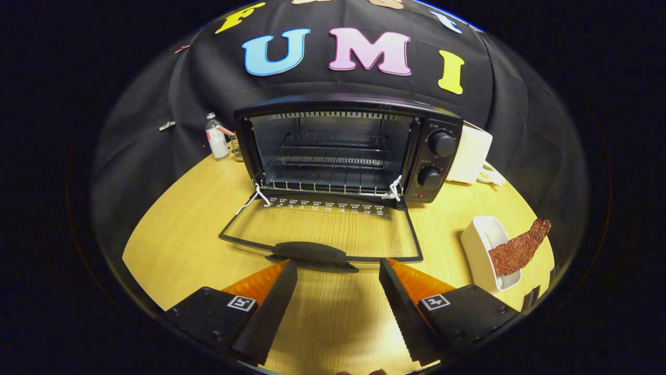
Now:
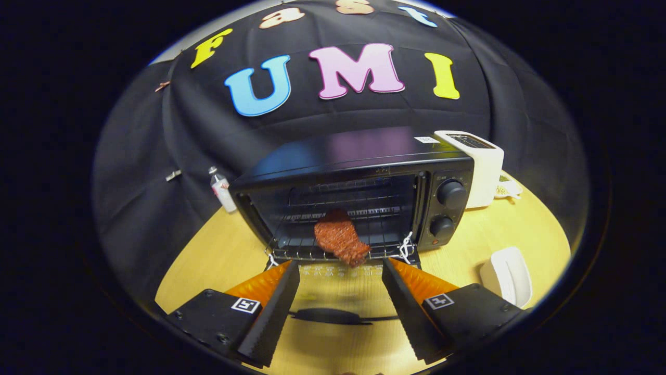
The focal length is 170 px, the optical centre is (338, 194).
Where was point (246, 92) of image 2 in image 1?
[260, 55]
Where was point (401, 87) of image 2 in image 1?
[408, 72]
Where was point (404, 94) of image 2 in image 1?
[409, 79]
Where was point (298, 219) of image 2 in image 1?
[288, 160]
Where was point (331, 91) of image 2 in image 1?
[340, 63]
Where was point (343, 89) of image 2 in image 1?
[353, 64]
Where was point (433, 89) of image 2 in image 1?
[438, 81]
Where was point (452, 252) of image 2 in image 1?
[436, 213]
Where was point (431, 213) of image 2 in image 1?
[421, 160]
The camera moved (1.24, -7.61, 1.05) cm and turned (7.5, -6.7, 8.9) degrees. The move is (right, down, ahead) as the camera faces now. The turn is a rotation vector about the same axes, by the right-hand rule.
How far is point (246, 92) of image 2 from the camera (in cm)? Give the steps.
In image 1: (260, 55)
Lens distortion: too large to triangulate
Estimated depth ≈ 53.6 cm
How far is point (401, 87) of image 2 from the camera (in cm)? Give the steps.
In image 1: (408, 72)
Lens distortion: too large to triangulate
Estimated depth ≈ 54.1 cm
